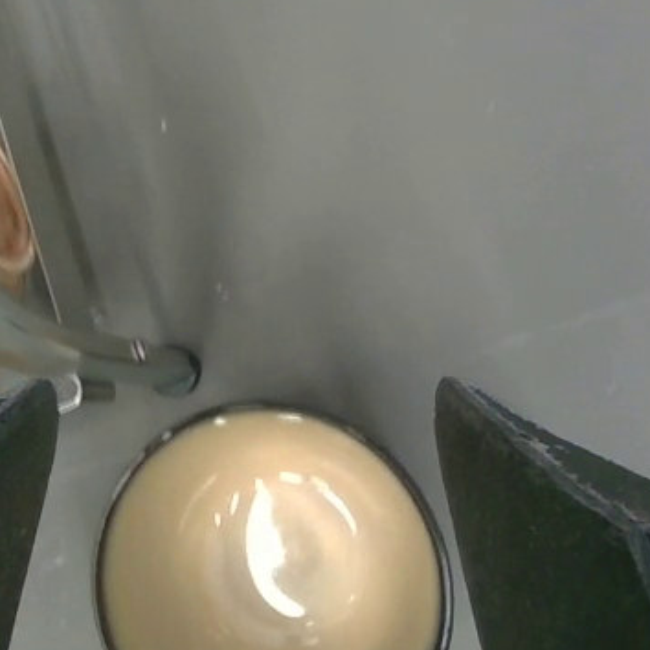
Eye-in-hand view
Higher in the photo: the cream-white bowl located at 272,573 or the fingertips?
the fingertips
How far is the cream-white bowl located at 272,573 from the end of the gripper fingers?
16.7 centimetres
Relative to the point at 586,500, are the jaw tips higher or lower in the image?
higher
